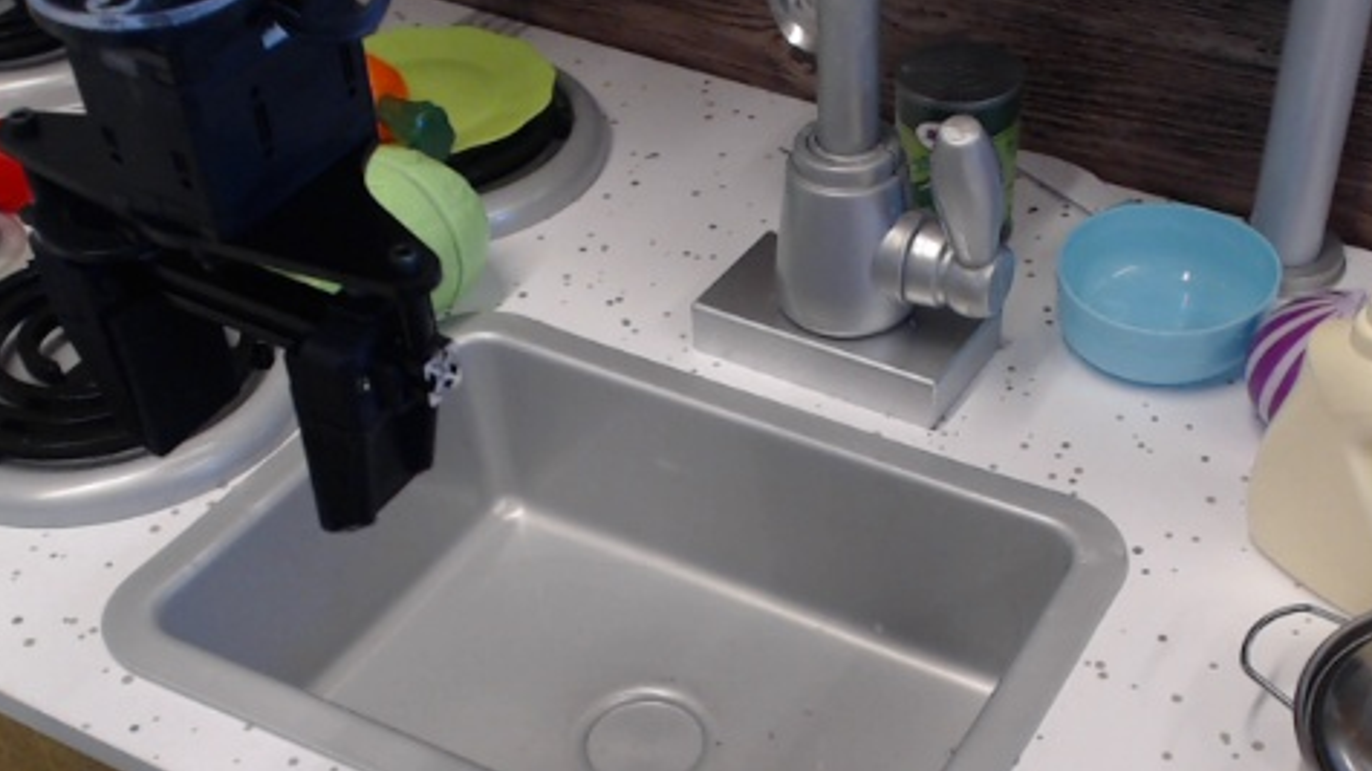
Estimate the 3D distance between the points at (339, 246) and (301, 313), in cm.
2.1
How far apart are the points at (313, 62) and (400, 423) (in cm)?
7.4
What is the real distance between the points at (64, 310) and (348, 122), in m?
0.072
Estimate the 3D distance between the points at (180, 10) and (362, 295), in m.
0.060
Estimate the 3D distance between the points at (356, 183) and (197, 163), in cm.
3.4
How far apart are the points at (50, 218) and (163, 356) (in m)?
0.038
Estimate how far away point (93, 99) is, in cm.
30.9
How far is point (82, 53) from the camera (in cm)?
30.2
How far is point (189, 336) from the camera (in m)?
0.379
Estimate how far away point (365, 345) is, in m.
0.326
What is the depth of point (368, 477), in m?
0.348
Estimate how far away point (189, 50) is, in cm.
29.3
